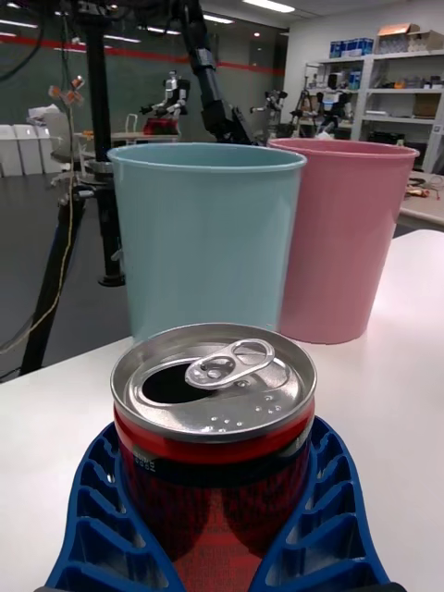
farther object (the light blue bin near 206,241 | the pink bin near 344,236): The pink bin.
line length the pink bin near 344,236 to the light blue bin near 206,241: 185 mm.
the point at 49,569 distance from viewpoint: 224 mm.
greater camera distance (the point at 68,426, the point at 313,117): The point at 313,117.
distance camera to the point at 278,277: 314 mm.
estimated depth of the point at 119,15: 574 mm.
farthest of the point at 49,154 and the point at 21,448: The point at 49,154.
